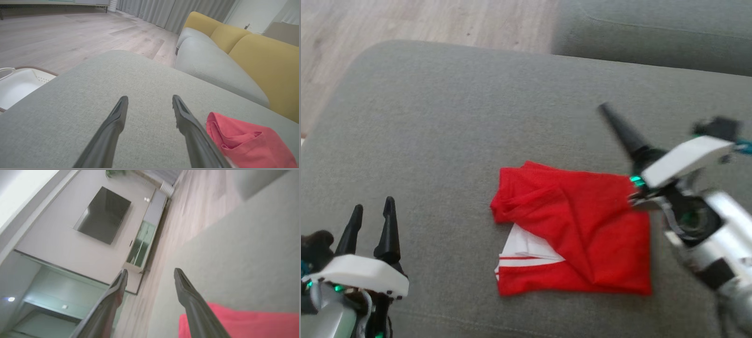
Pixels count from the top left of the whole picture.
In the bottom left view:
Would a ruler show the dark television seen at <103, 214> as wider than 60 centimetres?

Yep

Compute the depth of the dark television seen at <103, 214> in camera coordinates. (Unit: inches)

93.0 inches

